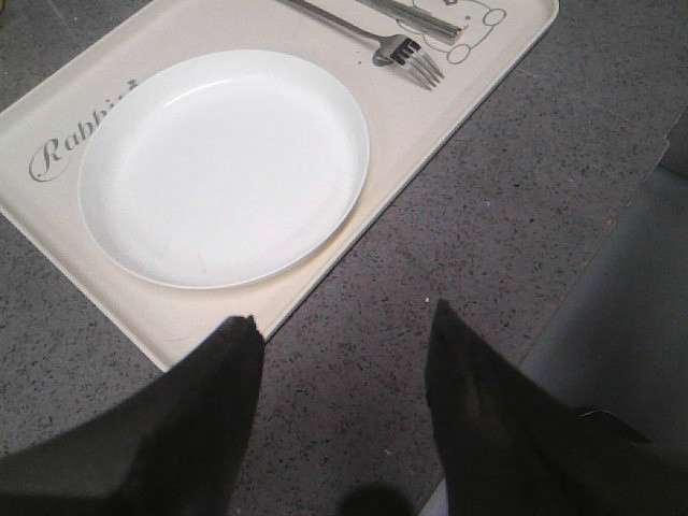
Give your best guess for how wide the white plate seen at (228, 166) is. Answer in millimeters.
Around 183 mm, I'd say.
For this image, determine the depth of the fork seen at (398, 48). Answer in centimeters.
It's 38.0 cm away.
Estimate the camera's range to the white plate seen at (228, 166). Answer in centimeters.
Depth: 35.0 cm.
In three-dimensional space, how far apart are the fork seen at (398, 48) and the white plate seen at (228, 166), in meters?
It comes to 0.148 m.
